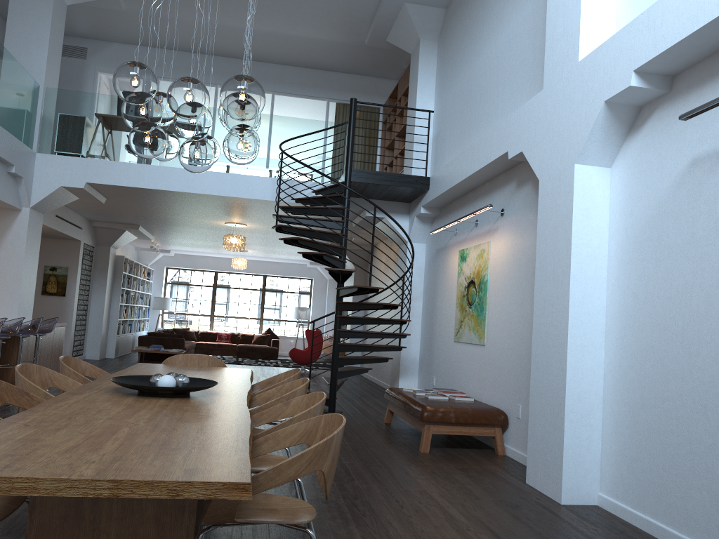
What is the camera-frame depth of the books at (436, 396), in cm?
687.6
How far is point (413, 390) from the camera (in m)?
7.42
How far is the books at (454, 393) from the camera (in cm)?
722.2
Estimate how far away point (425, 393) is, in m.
7.11
